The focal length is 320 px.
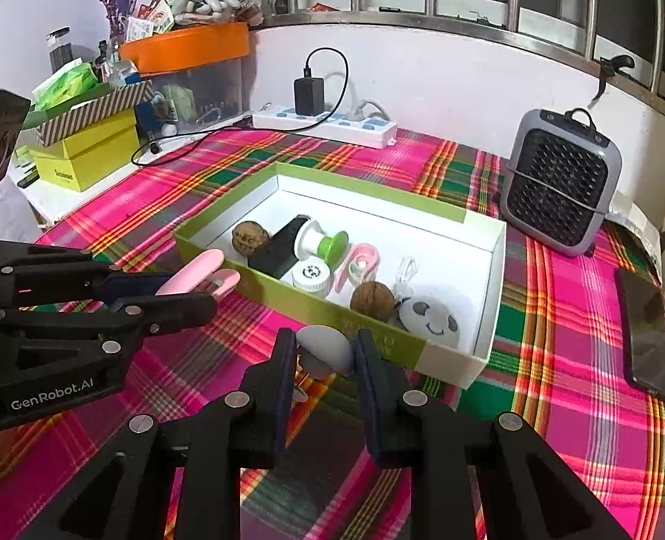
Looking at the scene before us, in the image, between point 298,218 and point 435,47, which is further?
point 435,47

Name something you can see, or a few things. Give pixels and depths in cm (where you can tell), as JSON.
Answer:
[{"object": "white smiley-face toy", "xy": [429, 318], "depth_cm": 18.9}, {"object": "dark phone", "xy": [646, 331]}]

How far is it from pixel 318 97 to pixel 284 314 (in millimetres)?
421

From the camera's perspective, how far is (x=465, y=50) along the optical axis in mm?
390

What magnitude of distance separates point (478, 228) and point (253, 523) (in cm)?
27.5

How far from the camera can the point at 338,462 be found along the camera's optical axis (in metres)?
0.147

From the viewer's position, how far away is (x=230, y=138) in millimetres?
496

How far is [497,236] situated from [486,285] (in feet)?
0.162

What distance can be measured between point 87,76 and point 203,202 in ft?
1.387

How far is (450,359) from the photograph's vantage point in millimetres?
164

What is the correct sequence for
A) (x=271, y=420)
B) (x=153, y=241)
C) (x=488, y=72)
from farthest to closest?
(x=488, y=72) > (x=153, y=241) > (x=271, y=420)

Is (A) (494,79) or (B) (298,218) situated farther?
(A) (494,79)

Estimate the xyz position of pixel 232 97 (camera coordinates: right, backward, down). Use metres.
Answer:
(-0.214, -0.583, -0.372)

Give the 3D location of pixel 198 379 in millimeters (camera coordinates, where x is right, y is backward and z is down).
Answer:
(-84, -180, 71)

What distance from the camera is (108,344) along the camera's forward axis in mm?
89

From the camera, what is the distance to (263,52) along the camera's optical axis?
0.551m

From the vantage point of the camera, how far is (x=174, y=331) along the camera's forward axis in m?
0.133

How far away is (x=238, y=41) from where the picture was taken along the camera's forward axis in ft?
1.587
